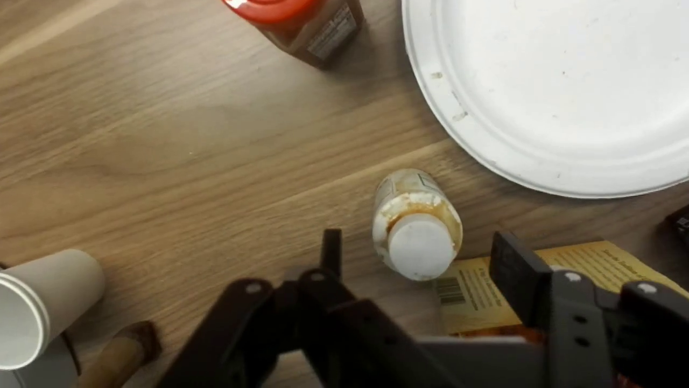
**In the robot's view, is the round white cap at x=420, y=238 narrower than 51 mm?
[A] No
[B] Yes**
B

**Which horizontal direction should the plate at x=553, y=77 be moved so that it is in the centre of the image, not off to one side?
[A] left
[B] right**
A

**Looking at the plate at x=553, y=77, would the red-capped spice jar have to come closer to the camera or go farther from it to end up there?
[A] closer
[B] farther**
B

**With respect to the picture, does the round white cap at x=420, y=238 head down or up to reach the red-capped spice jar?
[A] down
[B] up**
B

